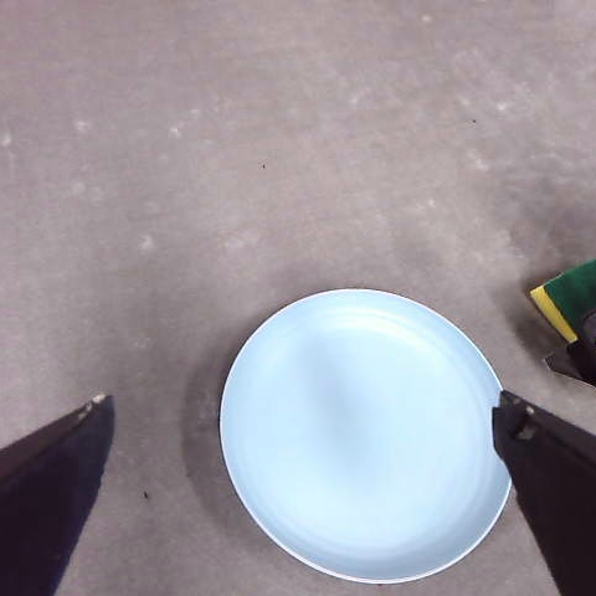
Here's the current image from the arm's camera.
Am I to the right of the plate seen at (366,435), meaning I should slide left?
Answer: nope
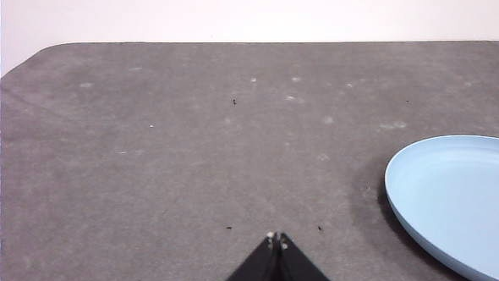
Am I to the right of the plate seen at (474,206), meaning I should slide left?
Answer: nope
